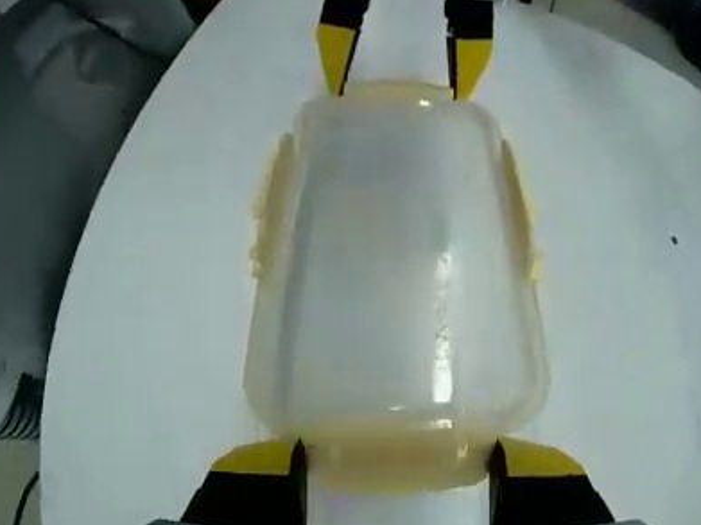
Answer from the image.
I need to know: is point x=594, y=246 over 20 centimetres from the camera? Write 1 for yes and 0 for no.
1
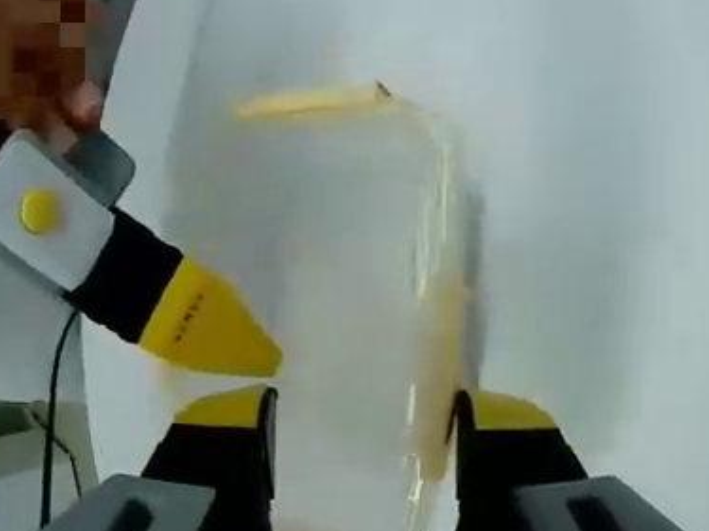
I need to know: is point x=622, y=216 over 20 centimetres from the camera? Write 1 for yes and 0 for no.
0
